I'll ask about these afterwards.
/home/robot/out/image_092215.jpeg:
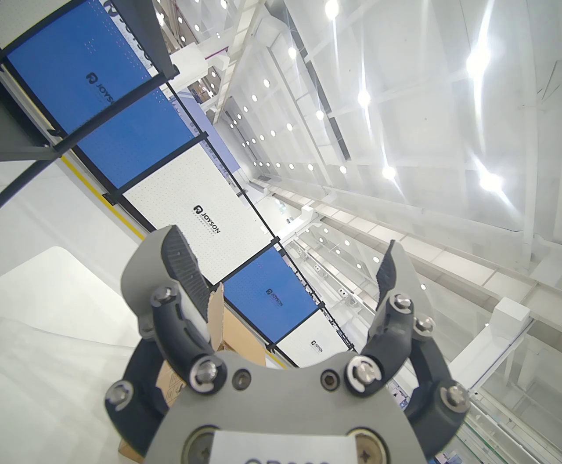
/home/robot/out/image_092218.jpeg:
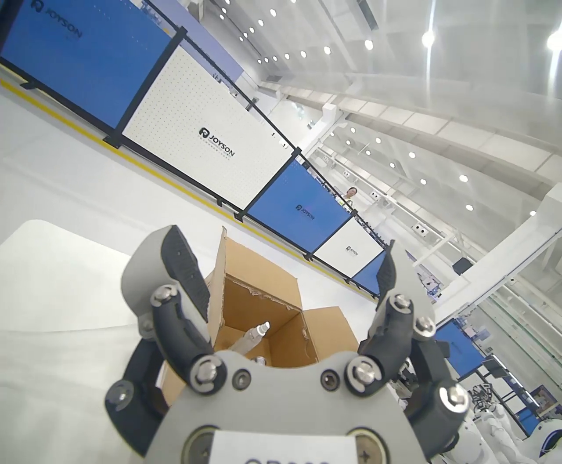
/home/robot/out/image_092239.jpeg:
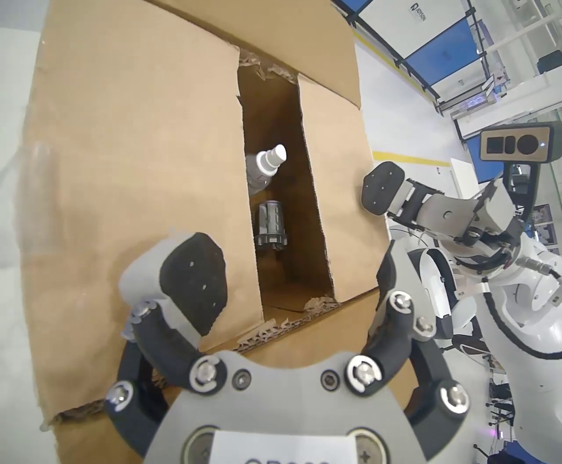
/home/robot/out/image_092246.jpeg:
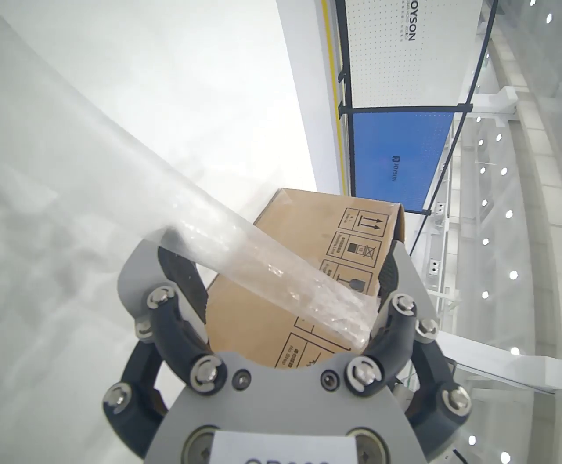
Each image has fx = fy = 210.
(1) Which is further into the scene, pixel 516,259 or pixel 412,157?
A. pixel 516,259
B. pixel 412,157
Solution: A
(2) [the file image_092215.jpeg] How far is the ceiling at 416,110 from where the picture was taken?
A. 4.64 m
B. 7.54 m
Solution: B
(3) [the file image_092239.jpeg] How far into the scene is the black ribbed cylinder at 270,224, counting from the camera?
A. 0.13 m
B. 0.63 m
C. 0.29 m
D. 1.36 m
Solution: C
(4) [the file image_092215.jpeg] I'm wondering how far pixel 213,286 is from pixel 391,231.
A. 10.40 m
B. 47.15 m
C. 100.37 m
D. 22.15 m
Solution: A
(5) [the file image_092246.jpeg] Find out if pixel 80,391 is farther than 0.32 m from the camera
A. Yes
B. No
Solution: B
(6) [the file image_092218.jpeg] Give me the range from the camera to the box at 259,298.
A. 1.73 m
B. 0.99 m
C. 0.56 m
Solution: C
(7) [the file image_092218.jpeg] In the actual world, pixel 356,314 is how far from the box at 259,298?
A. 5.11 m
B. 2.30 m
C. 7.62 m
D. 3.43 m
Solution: D
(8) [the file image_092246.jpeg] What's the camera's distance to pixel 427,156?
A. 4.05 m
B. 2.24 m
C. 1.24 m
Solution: B
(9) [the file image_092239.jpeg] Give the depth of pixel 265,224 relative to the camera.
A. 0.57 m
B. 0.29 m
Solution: B
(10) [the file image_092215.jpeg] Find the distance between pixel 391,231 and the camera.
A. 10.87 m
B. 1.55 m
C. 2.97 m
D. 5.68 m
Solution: A
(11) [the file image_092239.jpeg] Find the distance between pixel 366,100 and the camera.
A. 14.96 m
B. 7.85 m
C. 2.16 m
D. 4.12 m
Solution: C
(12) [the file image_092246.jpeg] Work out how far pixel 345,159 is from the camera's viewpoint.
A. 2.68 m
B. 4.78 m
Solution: A
